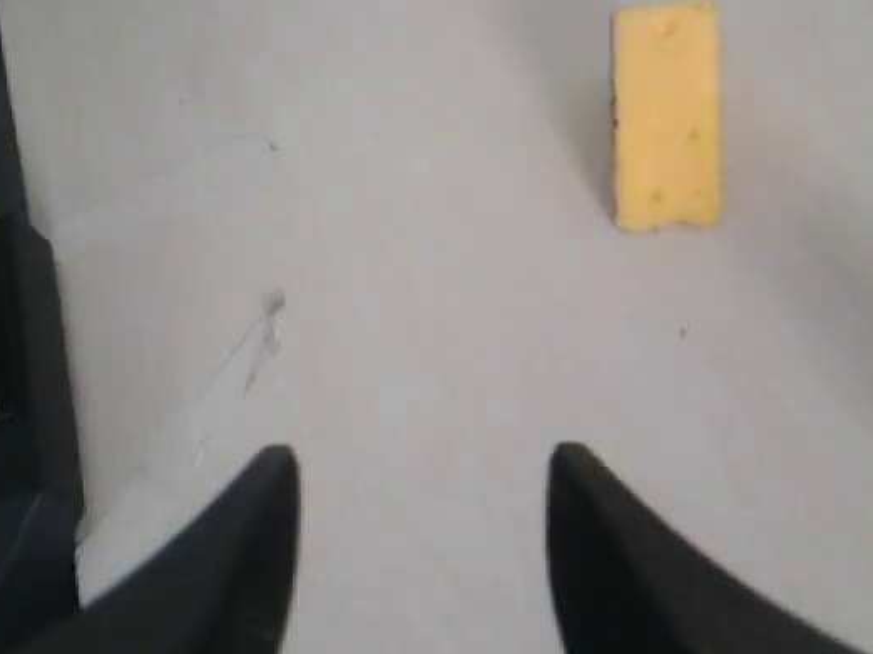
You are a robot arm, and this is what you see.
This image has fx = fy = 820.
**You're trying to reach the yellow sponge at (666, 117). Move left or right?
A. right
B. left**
A

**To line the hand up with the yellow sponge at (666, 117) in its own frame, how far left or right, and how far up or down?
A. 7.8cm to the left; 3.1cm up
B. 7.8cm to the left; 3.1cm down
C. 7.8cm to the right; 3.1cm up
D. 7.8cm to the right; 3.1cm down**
C

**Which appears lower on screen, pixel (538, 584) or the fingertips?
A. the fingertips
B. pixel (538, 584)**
B

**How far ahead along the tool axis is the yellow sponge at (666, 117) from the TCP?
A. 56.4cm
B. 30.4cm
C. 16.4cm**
C

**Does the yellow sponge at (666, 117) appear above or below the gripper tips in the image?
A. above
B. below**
A

